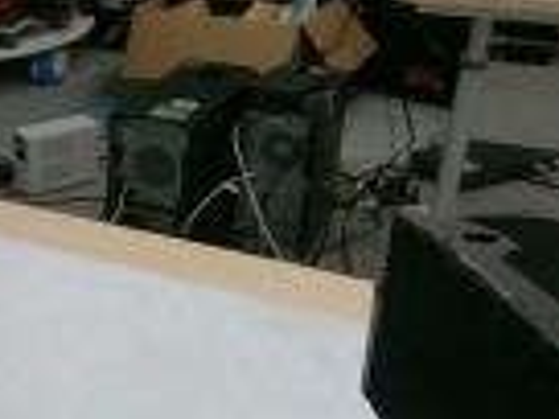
Please compare the point at [433, 125] and the point at [281, 145] and say which is nearer to the camera.
Answer:
point at [281, 145]
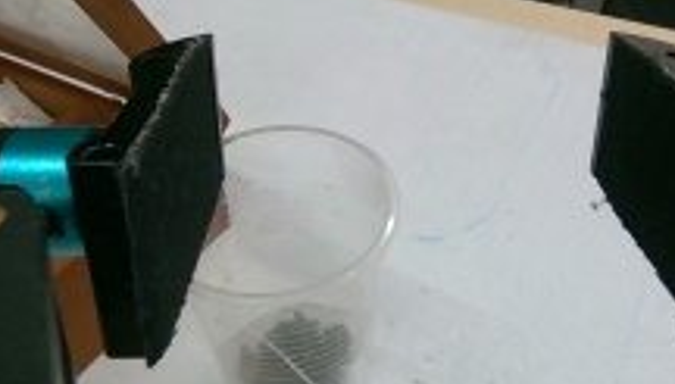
Please compare the point at [185, 251] and the point at [248, 98] and say which is nearer to the camera.
Answer:
point at [185, 251]
